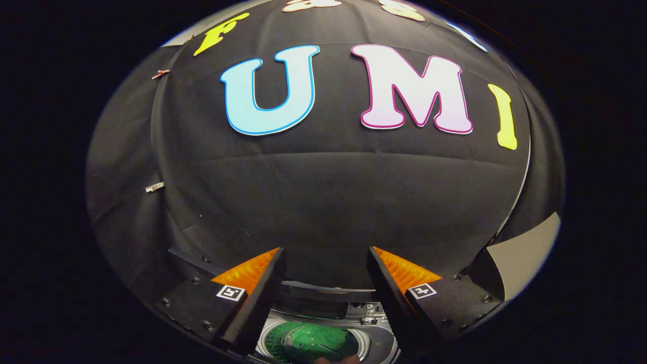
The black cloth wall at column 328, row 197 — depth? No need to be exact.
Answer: Approximately 19 in.
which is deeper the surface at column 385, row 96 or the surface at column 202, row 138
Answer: The surface at column 202, row 138 is the more distant one.
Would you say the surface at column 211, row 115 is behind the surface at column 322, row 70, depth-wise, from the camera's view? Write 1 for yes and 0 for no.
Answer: 1
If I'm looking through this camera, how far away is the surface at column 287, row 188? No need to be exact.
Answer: Looks like 19 in.
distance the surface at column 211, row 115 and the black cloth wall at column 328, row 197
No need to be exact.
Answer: About 20 in.
